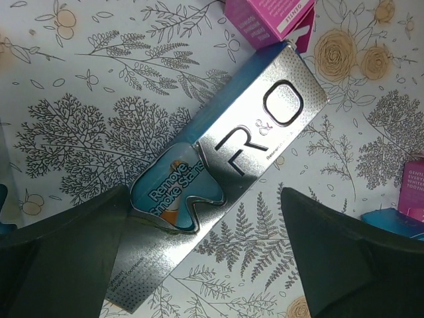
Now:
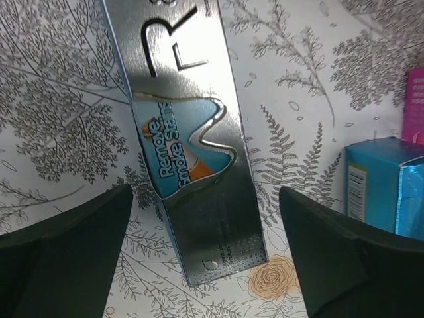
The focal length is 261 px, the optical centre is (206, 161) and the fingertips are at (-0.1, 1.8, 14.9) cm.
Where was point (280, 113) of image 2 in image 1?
[321, 192]
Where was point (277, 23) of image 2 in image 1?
[325, 132]
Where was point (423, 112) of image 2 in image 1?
[414, 194]
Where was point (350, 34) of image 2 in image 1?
[370, 139]
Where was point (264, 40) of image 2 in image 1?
[316, 143]
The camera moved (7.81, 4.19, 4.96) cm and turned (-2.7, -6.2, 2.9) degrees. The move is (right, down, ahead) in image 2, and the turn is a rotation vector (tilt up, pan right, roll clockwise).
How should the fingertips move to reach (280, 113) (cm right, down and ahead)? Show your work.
In image 1: (321, 192)
Lens distortion: small
Corrected for the turn = (321, 192) rotated by (2.7, 6.2, -2.9) degrees = (357, 174)
Shift in x = 357 − 280 = 77 px
Pixels from centre = 357 − 206 = 151 px
Depth = (focal length × move right − pixels from centre × move ahead) / shift = (261 × 7.81 − 151 × 4.96) / 77 = (2038.41 − 748.96) / 77 = 1289.45 / 77 = 16.7 cm
Right of the camera = (x − centre x) × depth / focal length = (280 − 206) × 16.7 / 261 = 4.7 cm
Down from the camera = (y − centre y) × depth / focal length = (113 − 161) × 16.7 / 261 = -3.1 cm
Offset = (right, down, depth) − fingertips = (4.7, -3.1, 16.7) − (-0.1, 1.8, 14.9) = (4.8, -4.9, 1.8) cm
Between the fingers? no
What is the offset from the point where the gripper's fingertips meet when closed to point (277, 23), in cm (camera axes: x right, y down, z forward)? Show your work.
In image 1: (325, 132)
Lens distortion: small
Corrected for the turn = (325, 132) rotated by (2.7, 6.2, -2.9) degrees = (360, 110)
Shift in y = 110 − 23 = 87 px
Pixels from centre = 110 − 161 = -51 px
Depth = (focal length × move down − pixels from centre × move ahead) / shift = (261 × 4.19 − (-51) × 4.96) / 87 = (1093.59 − (-252.96)) / 87 = 1346.55 / 87 = 15.5 cm
Right of the camera = (x − centre x) × depth / focal length = (277 − 206) × 15.5 / 261 = 4.2 cm
Down from the camera = (y − centre y) × depth / focal length = (23 − 161) × 15.5 / 261 = -8.2 cm
Offset = (right, down, depth) − fingertips = (4.2, -8.2, 15.5) − (-0.1, 1.8, 14.9) = (4.3, -10.0, 0.6) cm
Between the fingers? no
